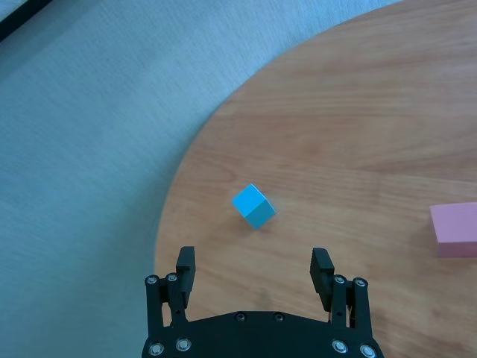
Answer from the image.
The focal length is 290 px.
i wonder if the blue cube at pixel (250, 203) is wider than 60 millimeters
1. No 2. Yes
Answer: 1
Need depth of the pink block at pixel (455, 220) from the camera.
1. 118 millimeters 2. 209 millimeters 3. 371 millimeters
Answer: 2
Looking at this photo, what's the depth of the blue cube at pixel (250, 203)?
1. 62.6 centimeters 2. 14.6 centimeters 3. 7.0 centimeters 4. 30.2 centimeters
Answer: 4
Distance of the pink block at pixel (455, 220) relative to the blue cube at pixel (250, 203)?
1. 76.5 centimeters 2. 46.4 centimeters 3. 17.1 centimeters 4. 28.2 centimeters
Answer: 3
